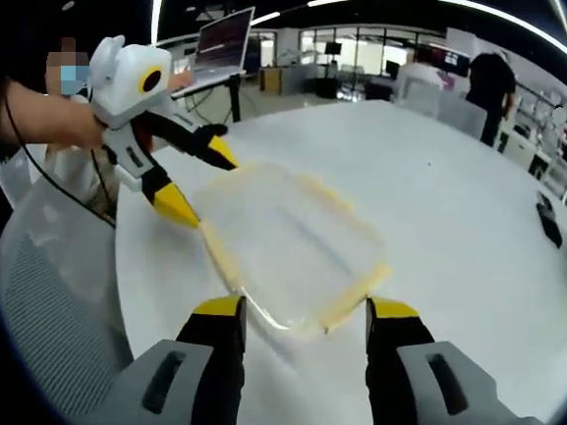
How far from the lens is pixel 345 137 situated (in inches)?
18.17

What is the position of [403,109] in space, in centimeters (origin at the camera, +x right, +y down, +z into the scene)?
(56.6, -49.8, 78.8)

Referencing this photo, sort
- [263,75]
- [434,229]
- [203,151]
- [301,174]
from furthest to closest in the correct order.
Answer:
[263,75], [301,174], [434,229], [203,151]

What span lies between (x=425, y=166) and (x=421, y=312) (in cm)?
33.2

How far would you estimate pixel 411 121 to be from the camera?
0.628 meters

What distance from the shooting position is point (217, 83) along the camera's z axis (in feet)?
1.692

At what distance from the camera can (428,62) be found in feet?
4.448

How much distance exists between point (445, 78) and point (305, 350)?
372.4cm

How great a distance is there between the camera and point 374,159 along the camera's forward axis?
0.378 meters

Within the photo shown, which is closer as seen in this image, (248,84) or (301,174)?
(301,174)

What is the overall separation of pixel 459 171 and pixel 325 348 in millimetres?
479

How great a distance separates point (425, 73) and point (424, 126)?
1.623 metres

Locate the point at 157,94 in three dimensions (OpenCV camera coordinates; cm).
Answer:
(-12.6, -11.3, 15.2)

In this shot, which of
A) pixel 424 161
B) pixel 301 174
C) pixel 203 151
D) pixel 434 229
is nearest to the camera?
pixel 203 151

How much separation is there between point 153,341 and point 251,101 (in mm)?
4286

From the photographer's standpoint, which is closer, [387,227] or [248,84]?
[387,227]

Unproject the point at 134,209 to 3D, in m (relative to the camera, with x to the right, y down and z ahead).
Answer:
(-0.264, -0.003, 0.297)

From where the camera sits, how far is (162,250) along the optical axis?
232 mm

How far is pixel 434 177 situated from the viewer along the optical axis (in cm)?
33.0

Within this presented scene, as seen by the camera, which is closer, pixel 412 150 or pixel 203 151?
pixel 203 151

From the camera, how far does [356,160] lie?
376 mm

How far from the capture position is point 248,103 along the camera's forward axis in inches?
143.80

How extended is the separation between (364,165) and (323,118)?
313 millimetres
